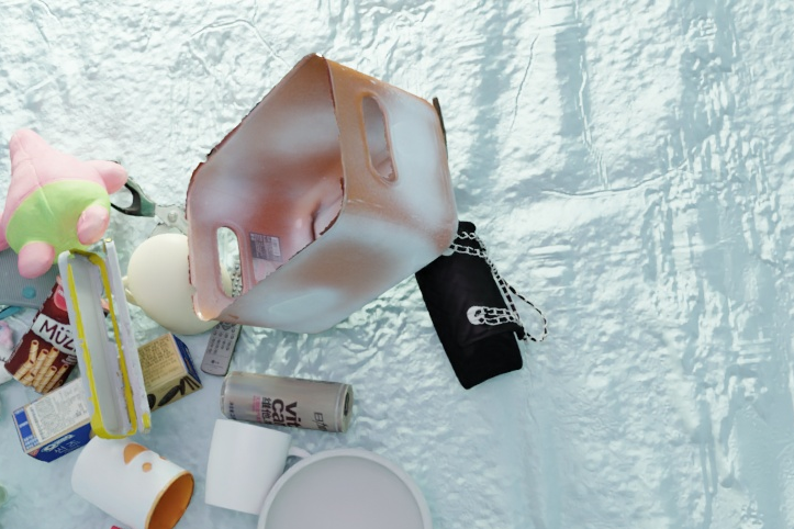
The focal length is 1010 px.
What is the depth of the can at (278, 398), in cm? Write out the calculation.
Edges: (221, 394), (352, 410)
True span ≈ 14.1 cm
Span in the image = sqrt((352 - 221)^2 + (410 - 394)^2) = 132 px
Depth = focal length * true span / span in the image = 1010 * 14.1 / 132 = 107.9 cm
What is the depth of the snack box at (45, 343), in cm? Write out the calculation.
Edges: (61, 286), (9, 373)
True span ≈ 11.5 cm
Span in the image = sqrt((61 - 9)^2 + (373 - 286)^2) = 101 px
Depth = focal length * true span / span in the image = 1010 * 11.5 / 101 = 115.0 cm
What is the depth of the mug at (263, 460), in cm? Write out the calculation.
Edges: (212, 434), (310, 455)
True span ≈ 10.5 cm
Span in the image = sqrt((310 - 212)^2 + (455 - 434)^2) = 100 px
Depth = focal length * true span / span in the image = 1010 * 10.5 / 100 = 106.0 cm
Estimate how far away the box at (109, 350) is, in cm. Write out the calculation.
Edges: (83, 250), (124, 438)
True span ≈ 20.3 cm
Span in the image = sqrt((124 - 83)^2 + (438 - 250)^2) = 192 px
Depth = focal length * true span / span in the image = 1010 * 20.3 / 192 = 106.8 cm
